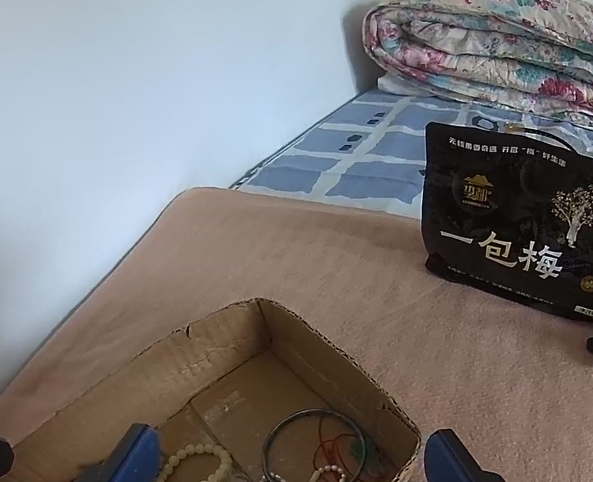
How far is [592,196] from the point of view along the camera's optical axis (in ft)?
0.776

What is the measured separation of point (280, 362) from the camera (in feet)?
0.984

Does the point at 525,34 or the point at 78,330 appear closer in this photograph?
the point at 78,330

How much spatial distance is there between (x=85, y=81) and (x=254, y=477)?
442 mm

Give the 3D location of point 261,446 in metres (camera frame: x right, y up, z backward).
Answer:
(-0.024, -0.139, -0.239)

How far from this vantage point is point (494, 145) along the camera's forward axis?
0.274 metres

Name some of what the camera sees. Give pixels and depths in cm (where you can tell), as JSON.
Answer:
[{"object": "black snack bag", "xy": [550, 237], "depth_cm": 27.3}, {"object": "dark bangle", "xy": [269, 455]}, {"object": "red cord", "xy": [335, 452]}, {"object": "pink blanket", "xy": [505, 452], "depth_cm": 21.0}, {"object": "folded floral quilt", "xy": [505, 53], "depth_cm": 75.6}, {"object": "shallow cardboard box", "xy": [209, 338], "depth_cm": 27.9}]

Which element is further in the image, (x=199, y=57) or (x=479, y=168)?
(x=199, y=57)

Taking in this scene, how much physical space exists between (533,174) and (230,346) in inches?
10.90

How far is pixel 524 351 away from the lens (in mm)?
275

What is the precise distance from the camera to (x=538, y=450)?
20.5cm

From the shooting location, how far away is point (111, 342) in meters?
0.353

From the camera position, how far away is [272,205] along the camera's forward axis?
50.0 cm

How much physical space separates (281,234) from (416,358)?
0.221 metres

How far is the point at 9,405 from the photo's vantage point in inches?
11.62

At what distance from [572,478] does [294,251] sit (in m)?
0.342

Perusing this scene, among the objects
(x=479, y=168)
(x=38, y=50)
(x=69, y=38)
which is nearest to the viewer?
(x=479, y=168)

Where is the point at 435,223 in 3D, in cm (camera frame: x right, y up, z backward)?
(12.1, 1.8, -32.9)
